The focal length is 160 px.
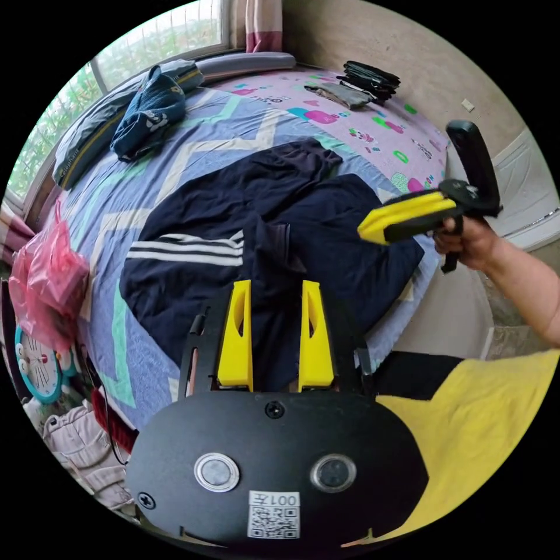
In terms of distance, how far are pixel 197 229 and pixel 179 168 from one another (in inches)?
9.07

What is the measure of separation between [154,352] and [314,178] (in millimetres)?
479

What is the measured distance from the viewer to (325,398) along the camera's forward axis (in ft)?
0.16

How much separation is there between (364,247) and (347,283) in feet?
0.24

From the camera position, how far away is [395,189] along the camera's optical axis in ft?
1.13

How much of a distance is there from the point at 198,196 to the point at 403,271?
42.2 centimetres

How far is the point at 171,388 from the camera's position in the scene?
22.8 cm

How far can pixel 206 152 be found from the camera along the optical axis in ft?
1.05

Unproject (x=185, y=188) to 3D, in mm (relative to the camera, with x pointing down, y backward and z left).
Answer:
(-200, -273, 203)

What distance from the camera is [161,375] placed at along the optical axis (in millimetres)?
231

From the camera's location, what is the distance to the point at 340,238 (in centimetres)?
26.6

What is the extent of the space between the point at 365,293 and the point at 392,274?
0.226 feet

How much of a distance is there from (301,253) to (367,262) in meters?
0.12

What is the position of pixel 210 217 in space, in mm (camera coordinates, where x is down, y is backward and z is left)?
(-120, -266, 131)

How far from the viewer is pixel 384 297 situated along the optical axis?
0.840 ft

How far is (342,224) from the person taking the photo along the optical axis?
0.27 m

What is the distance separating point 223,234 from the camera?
262 mm

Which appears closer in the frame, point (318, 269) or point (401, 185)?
point (318, 269)

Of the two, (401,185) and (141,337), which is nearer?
(141,337)

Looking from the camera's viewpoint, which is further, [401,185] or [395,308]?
[401,185]

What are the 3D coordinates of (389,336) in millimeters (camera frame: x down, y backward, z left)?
(104, -279, -214)
